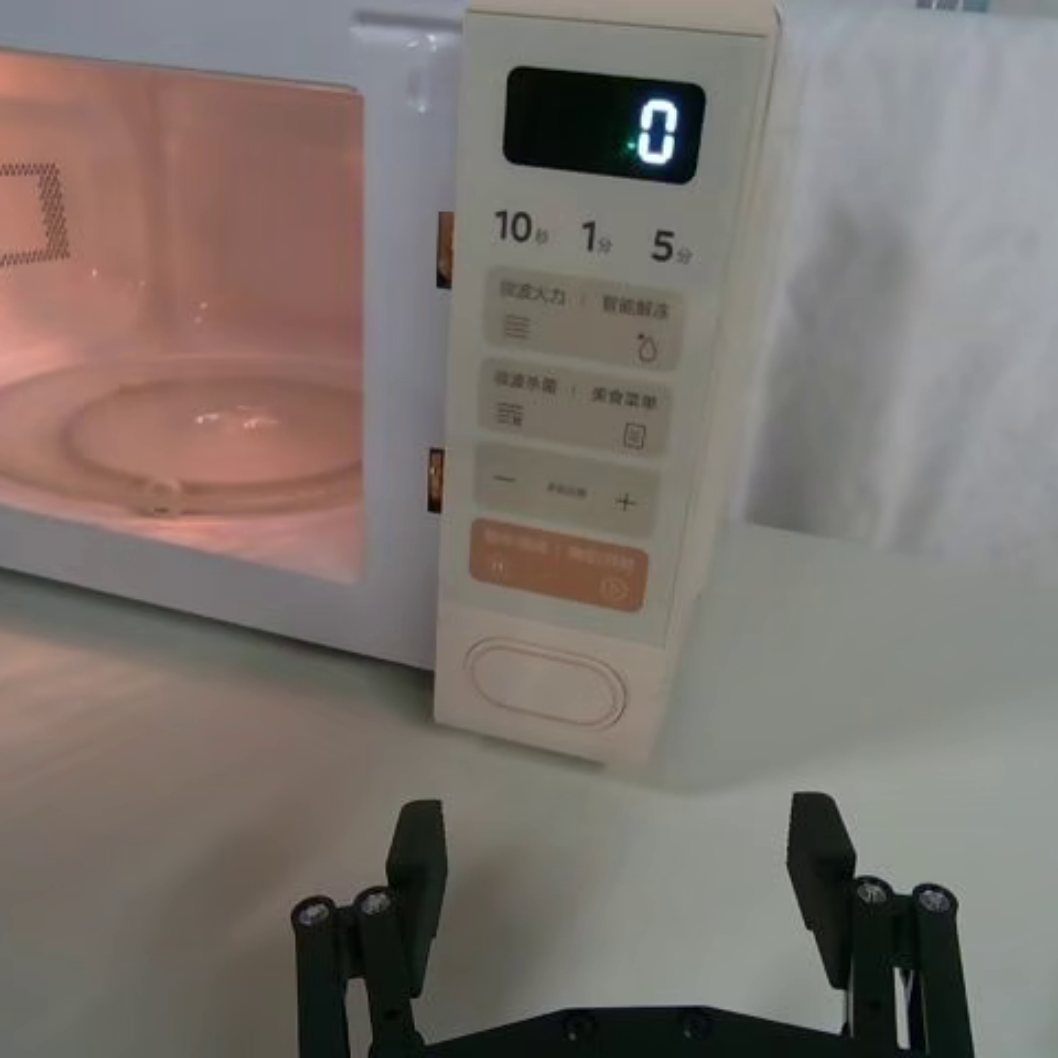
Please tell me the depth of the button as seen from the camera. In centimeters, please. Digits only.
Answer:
30.2
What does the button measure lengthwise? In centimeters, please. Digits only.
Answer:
5.8
